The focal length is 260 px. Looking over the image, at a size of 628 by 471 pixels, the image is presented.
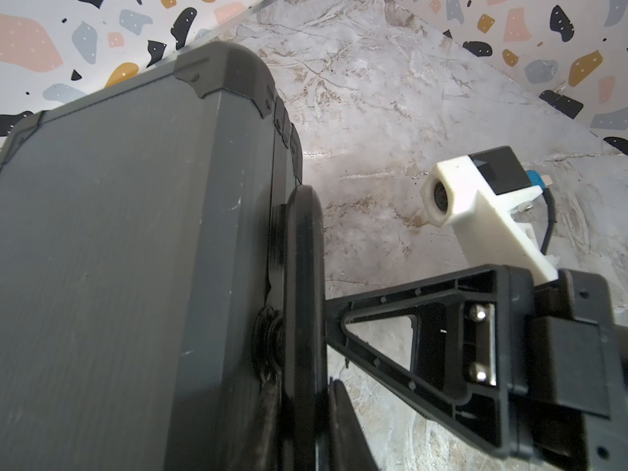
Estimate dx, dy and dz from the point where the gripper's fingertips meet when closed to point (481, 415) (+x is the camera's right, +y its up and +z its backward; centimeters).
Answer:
(6.4, -0.8, -0.3)

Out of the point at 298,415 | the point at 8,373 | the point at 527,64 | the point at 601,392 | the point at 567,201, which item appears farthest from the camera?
the point at 527,64

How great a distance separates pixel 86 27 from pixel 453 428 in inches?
18.94

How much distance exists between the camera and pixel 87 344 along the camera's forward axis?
0.098 meters

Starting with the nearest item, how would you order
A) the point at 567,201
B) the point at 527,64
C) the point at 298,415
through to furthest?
the point at 298,415, the point at 567,201, the point at 527,64

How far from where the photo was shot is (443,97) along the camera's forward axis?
0.371m

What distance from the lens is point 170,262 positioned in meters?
0.097

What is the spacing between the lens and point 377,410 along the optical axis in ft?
0.749

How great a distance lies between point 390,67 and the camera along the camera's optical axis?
0.383 meters

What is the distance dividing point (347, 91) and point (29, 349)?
378mm

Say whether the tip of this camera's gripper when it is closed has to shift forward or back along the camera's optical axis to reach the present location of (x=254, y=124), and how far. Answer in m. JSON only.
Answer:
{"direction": "forward", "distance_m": 0.037}

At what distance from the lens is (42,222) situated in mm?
143

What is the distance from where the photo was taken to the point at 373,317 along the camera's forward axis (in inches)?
4.90

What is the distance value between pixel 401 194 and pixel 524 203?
0.540ft

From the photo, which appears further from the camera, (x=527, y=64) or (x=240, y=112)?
(x=527, y=64)

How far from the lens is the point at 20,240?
0.145 metres

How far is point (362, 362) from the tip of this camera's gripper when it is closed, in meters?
0.031

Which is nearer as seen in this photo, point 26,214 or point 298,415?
point 298,415

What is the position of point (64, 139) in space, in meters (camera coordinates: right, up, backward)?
(-0.167, 0.060, -0.172)

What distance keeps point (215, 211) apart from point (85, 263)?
71 millimetres

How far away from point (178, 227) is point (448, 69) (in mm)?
437

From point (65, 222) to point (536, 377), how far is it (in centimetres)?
21.9

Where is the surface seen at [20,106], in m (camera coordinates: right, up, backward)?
(-0.348, 0.143, -0.305)

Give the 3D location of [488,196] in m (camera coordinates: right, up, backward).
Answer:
(0.094, 0.020, -0.147)

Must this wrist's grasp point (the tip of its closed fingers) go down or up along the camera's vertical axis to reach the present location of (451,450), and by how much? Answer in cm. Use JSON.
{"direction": "down", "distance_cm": 11.8}

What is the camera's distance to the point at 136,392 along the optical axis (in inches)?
3.22

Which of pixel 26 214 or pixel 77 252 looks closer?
pixel 77 252
